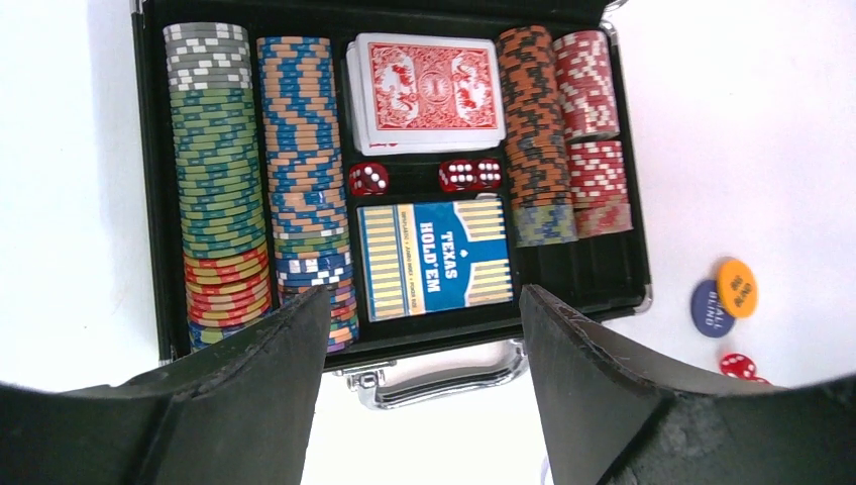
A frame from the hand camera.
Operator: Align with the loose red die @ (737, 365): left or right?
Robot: right
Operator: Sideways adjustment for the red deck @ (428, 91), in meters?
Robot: right 0.001
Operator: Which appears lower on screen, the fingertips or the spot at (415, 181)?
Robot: the fingertips
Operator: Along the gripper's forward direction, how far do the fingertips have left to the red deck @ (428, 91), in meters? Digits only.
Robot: 0.156
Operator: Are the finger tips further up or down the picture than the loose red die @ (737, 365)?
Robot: up
